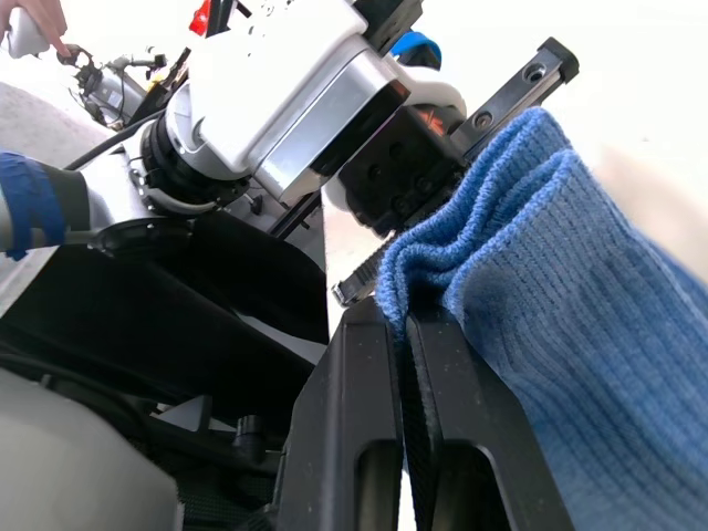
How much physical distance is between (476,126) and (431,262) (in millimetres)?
69

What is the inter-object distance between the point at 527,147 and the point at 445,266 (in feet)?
0.091

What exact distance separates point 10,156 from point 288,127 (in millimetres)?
232

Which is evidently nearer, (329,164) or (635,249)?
(635,249)

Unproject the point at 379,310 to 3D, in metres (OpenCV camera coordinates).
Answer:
(0.005, 0.009, 0.080)

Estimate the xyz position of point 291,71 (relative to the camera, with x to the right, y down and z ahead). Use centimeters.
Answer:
(-1.5, -4.5, 10.0)

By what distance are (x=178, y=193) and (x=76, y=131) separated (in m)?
0.402

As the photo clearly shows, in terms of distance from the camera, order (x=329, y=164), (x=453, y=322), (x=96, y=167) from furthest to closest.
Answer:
(x=96, y=167), (x=329, y=164), (x=453, y=322)

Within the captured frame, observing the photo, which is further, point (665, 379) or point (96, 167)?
point (96, 167)

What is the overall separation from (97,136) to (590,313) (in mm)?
636

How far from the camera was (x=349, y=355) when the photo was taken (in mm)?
67

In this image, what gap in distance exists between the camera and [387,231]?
5.87 inches

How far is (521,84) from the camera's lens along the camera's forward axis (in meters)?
0.129

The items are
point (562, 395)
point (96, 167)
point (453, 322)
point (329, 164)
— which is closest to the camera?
point (453, 322)

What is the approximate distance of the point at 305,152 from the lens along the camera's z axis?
107 millimetres

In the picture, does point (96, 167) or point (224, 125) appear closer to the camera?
point (224, 125)

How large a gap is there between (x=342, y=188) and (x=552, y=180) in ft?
0.259

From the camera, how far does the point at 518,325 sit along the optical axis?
0.297ft

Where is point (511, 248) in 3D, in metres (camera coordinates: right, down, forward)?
(0.030, -0.003, 0.081)

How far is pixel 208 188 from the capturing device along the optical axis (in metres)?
0.255

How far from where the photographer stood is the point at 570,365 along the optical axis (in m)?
0.093

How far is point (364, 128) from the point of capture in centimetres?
11.4

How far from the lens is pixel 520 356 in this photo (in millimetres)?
93
